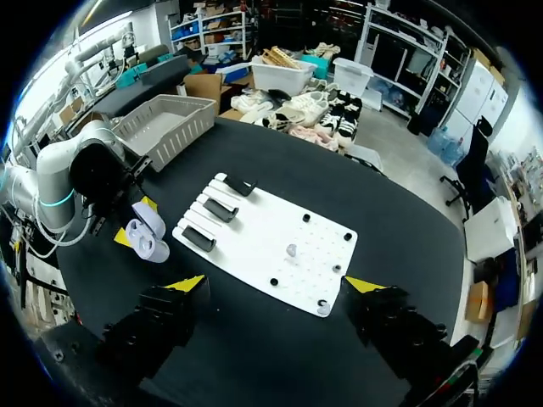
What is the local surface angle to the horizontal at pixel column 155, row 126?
1 degree.
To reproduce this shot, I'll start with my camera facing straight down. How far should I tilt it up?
32 degrees.
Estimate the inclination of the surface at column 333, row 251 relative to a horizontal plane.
1 degree.
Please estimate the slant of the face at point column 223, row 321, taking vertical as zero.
90 degrees.
